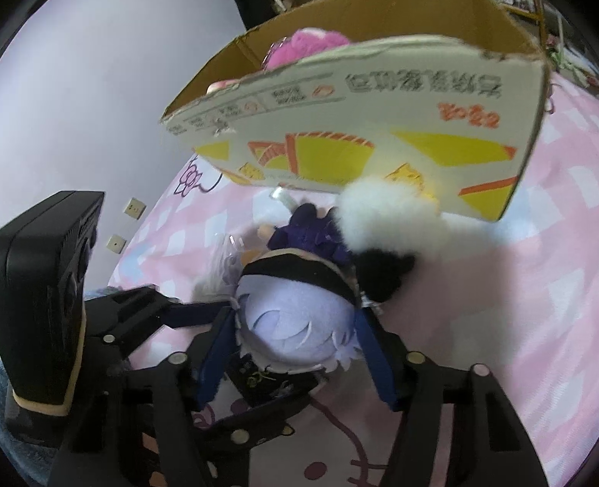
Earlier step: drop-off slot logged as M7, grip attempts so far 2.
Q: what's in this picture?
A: A black gripper holds a pale lavender soft toy over a pink patterned sheet, next to an open cardboard box.
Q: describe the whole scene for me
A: A black gripper has a pale lavender soft toy with a dark band between its fingers, above a pink patterned sheet. A white and black fluffy item sits beside the toy, and an open cardboard box with yellow and red printing is just behind, with something pink inside. A pale wall with two small plates is on the left.
Q: Guess how far point (98, 304) is from the lens. (Unit: metres) Digits only.
A: 0.115
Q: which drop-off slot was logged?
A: M7
Q: How far into the scene is the box at (375, 110), counting from the camera, in metres? Digits only.
A: 0.082
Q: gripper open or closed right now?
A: Closed around a soft toy
Q: Estimate the camera's range to the white-and-black fluff at (386, 225). (Unit: metres) Digits only.
A: 0.103
Q: Give the depth of the doll at (297, 322) relative to the camera. (Unit: metres) Digits only.
A: 0.099
